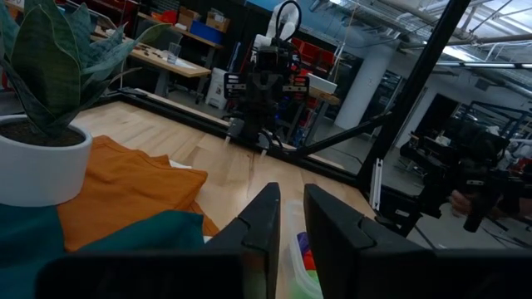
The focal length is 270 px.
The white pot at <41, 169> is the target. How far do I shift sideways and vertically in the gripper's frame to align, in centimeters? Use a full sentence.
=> The sideways and vertical offset from the gripper's axis to the white pot at <41, 169> is 25.8 centimeters left and 6.2 centimeters down.
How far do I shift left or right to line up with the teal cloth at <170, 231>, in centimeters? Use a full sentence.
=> The left-right offset of the teal cloth at <170, 231> with respect to the end effector is 12.6 centimeters left.
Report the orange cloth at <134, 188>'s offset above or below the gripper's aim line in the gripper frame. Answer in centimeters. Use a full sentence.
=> The up/down move of the end effector in its own frame that lines it up with the orange cloth at <134, 188> is 12.2 centimeters down.
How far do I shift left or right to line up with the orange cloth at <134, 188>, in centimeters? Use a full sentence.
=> The left-right offset of the orange cloth at <134, 188> with respect to the end effector is 20.0 centimeters left.
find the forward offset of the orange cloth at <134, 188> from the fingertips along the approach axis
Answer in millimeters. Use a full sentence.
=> The axial distance from the jaws to the orange cloth at <134, 188> is 241 millimeters.
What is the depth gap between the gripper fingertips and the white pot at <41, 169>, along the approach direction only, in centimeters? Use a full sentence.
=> The approach-axis offset between the TCP and the white pot at <41, 169> is 17.0 centimeters.
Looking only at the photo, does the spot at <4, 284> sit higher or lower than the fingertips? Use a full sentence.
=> In the photo, the spot at <4, 284> appears lower than the fingertips.
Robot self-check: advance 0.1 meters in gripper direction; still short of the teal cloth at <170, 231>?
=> Yep
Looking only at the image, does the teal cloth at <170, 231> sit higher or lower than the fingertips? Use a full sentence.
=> The teal cloth at <170, 231> is lower in the image.
